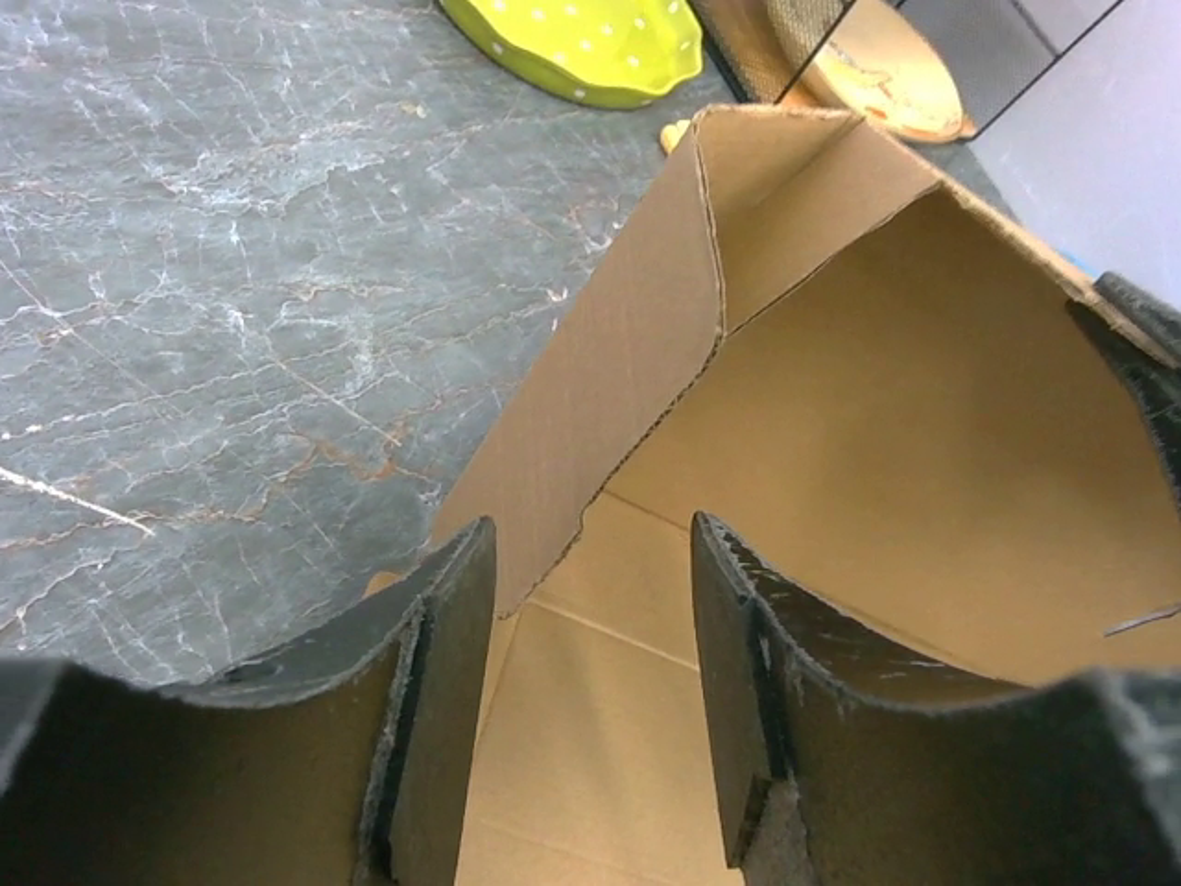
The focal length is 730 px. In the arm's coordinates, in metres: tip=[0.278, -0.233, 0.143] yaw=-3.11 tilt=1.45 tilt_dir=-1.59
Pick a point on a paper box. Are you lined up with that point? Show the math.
Paper box: at (818, 351)
Where the gripper would land, going straight down: (432, 681)
Error right in the image ≈ 0.085 m
Error up in the image ≈ 0.087 m
Image right, in the arm's axes = (cos(yaw), sin(yaw)) = (cos(-3.11), sin(-3.11)) = (-1.000, -0.032)
Image up, in the arm's axes = (-sin(yaw), cos(yaw)) = (0.032, -1.000)
Move = error right × image right + error up × image up = 0.085 × (-1.000, -0.032) + 0.087 × (0.032, -1.000) = (-0.082, -0.090) m
Goal = tip + move = (0.278, -0.233) + (-0.082, -0.090) = (0.196, -0.323) m
Distance to move = √((-0.082)² + (-0.090)²) = 0.122 m
Lined up (within 0.02 m)? 0.122 ≥ 0.02, so no
